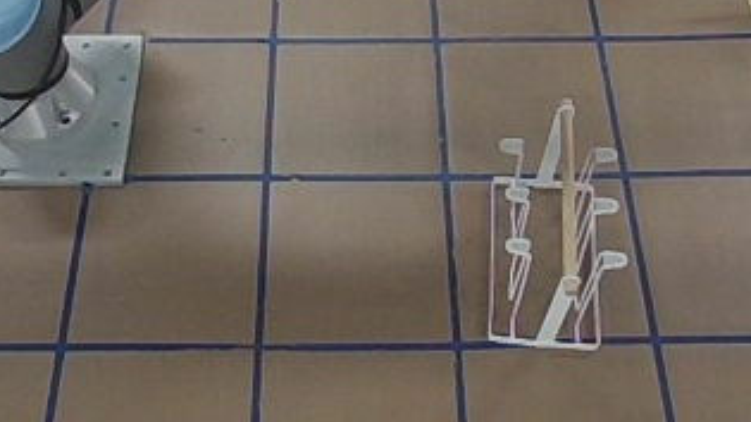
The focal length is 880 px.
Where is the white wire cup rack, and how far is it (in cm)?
(542, 284), 108.5 cm
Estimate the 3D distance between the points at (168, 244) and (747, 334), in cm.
72.6
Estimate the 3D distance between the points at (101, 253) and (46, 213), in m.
0.101
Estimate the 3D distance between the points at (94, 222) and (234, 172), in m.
0.195
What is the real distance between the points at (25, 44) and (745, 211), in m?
0.930
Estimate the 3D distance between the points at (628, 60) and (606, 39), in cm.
4.9
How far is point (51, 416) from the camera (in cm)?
102.5
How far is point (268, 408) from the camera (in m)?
1.026
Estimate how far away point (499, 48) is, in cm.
128.7
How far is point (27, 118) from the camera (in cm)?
114.6
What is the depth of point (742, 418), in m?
1.013
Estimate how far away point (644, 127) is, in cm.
122.0
